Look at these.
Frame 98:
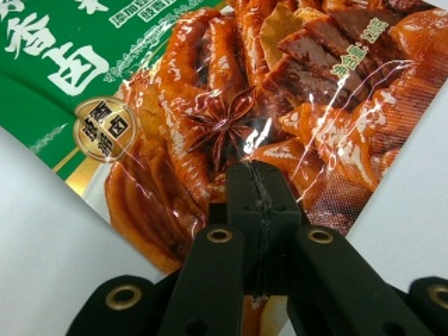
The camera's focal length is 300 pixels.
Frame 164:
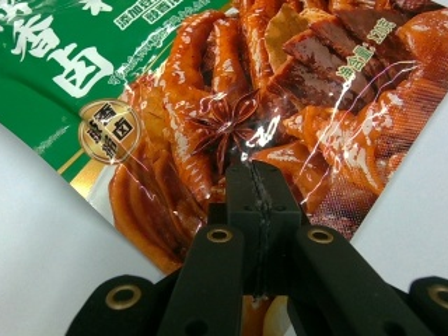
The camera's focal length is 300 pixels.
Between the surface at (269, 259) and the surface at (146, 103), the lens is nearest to the surface at (269, 259).
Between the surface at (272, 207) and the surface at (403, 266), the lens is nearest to the surface at (272, 207).
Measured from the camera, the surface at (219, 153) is 11.5 centimeters away.
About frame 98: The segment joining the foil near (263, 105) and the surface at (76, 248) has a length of 8.8 centimeters.
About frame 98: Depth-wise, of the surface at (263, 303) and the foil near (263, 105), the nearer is the surface at (263, 303).
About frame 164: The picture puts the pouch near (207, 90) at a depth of 12.0 centimeters.
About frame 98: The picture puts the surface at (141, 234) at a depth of 11.0 centimeters.
